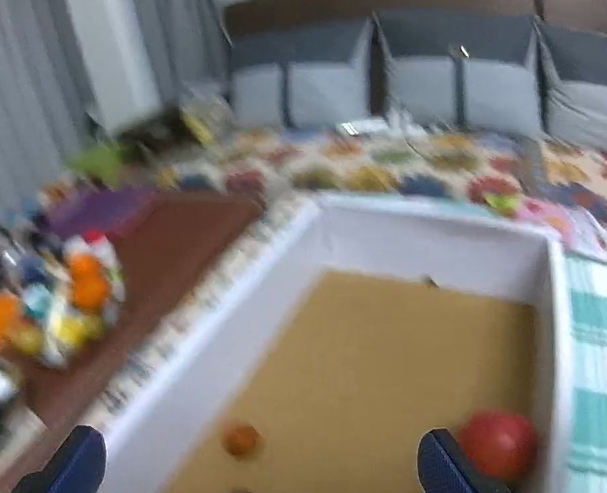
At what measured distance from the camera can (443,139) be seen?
4.072 feet

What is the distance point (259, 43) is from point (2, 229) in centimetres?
118.6

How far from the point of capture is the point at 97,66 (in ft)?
5.132

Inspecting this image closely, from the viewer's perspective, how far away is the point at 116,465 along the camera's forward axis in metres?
0.249

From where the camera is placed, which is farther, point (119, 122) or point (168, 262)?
point (119, 122)

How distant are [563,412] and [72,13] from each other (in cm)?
209.2

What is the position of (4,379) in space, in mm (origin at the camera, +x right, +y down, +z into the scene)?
(-442, 181, 465)

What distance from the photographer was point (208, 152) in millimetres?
1443

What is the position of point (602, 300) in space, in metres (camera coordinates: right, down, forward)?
(0.409, 0.051, 0.448)

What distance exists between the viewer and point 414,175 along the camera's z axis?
102.5 centimetres

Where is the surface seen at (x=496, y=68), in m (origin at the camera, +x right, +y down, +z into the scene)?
(0.647, -0.615, 1.172)

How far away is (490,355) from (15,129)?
118.99 inches

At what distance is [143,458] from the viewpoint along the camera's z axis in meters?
0.275

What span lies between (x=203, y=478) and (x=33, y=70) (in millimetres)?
3094

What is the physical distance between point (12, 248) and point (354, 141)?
1.024 metres

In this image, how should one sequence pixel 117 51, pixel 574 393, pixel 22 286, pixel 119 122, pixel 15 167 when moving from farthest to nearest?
pixel 15 167 > pixel 119 122 > pixel 117 51 > pixel 22 286 > pixel 574 393

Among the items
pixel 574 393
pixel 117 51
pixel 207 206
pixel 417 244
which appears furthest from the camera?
pixel 117 51

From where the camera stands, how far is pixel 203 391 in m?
0.346

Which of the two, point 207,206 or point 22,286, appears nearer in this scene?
point 22,286

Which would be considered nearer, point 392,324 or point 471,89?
point 392,324

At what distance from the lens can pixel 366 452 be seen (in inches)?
12.76

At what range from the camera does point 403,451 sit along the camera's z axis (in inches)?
12.61

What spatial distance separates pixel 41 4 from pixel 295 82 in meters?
2.380
